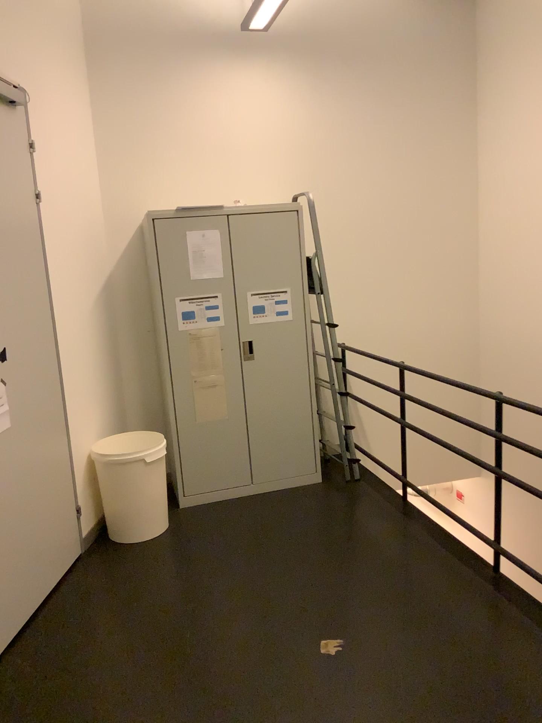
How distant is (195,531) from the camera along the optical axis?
357 centimetres

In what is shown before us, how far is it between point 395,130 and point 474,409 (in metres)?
2.48

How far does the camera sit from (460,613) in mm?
2582

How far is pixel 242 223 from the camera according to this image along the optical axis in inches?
150

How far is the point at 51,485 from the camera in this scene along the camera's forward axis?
3027mm

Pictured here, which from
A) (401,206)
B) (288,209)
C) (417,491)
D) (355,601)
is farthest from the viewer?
(401,206)

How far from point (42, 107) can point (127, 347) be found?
1.63 metres

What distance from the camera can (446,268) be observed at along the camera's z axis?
4793mm

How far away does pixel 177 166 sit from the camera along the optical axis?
13.6 ft

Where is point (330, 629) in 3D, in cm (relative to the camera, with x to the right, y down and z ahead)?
(26, 117, 253)

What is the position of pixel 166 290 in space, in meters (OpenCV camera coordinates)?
(-0.64, -0.39, 3.74)

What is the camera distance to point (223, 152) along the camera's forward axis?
4.22 meters

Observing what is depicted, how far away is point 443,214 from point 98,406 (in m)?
2.98

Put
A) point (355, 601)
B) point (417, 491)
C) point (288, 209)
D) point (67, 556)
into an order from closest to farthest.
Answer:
point (355, 601)
point (67, 556)
point (417, 491)
point (288, 209)

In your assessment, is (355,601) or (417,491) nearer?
(355,601)

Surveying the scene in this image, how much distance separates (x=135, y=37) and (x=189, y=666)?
373cm

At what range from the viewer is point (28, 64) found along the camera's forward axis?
3.03m

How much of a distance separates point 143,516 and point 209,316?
1.28m

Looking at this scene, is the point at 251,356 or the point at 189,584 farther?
the point at 251,356

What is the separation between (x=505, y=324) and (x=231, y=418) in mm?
2236

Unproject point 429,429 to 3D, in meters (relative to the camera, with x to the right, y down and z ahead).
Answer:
(0.93, 0.44, 3.50)

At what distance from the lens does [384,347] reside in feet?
15.7

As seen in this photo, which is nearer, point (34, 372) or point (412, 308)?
point (34, 372)
